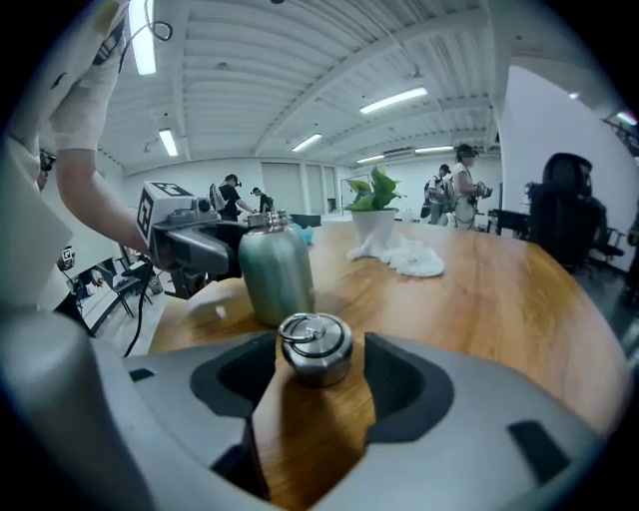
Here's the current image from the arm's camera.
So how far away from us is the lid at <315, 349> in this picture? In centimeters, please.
7.9 centimeters from the camera.
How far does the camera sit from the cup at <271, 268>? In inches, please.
About 4.7 inches.
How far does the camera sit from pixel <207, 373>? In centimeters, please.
Looks like 3.6 centimeters.
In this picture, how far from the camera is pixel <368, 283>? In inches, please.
Close to 8.6 inches.
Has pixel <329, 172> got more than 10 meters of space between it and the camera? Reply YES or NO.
NO
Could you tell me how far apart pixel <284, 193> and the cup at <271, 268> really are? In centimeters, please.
Looks like 452.9 centimeters.
